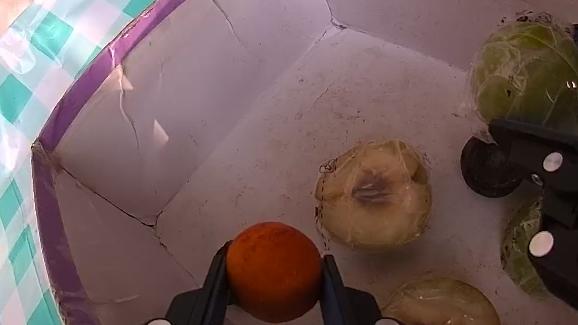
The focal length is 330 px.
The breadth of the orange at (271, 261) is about 3.2 cm.
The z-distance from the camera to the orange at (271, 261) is 10.6 cm.
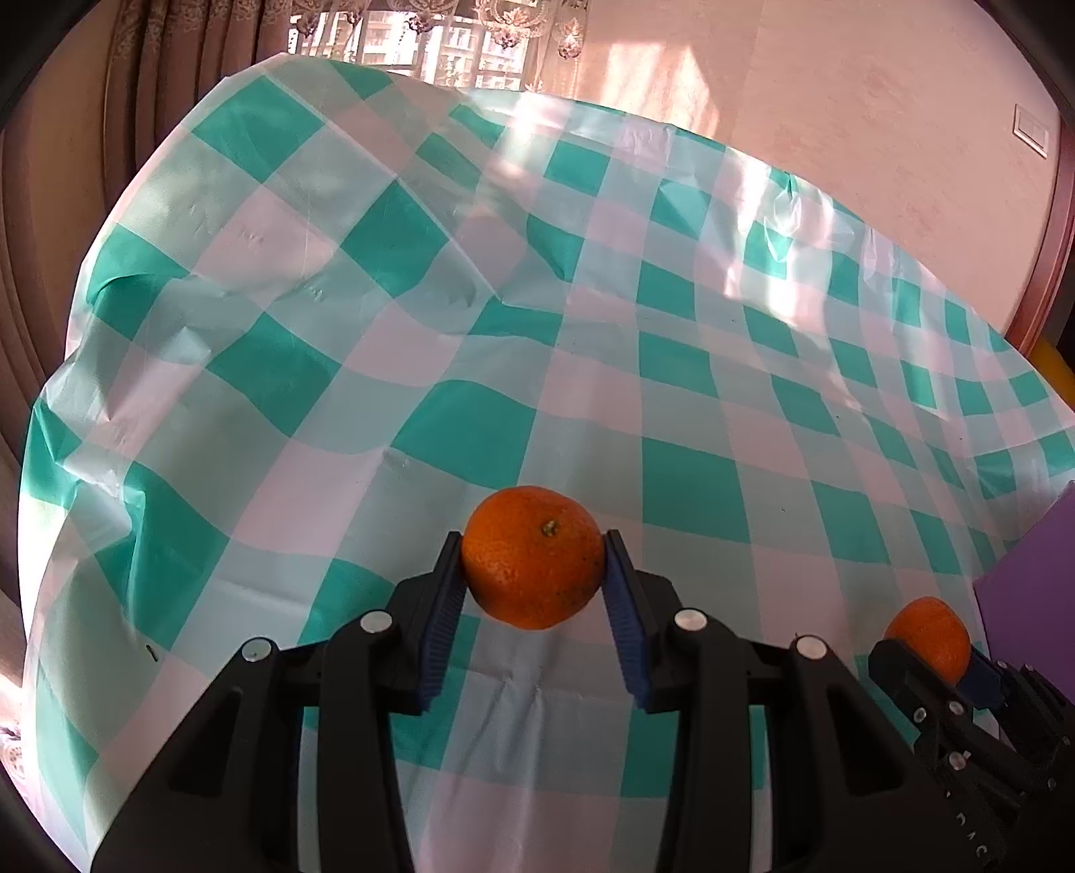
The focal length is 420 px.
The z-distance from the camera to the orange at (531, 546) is 10.1 cm.
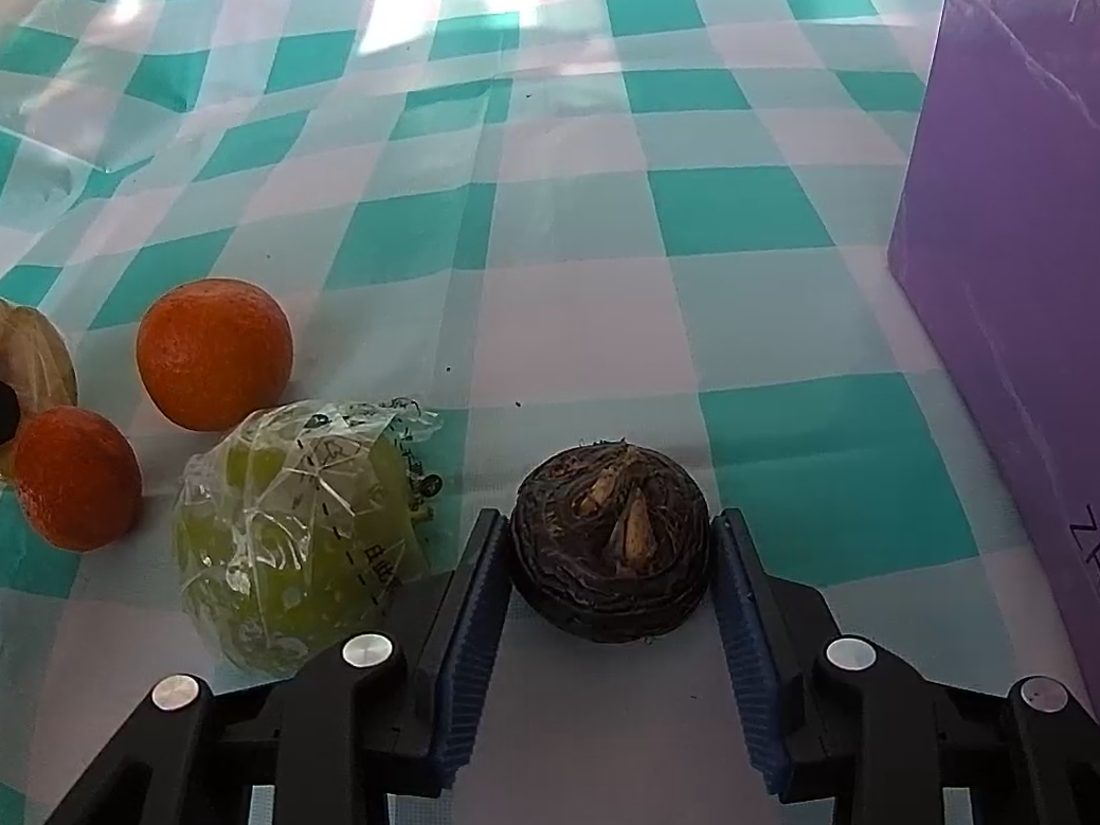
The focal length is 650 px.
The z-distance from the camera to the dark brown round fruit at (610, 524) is 10.8 cm.
